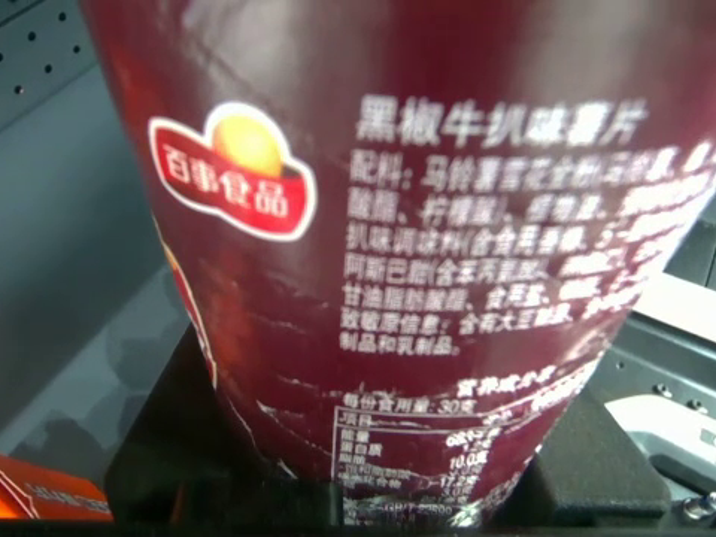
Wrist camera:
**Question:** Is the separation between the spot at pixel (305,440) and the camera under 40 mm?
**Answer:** No

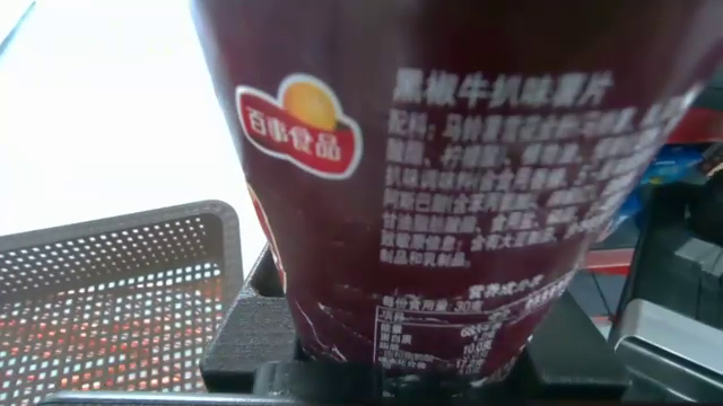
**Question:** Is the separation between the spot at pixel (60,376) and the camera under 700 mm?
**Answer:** Yes

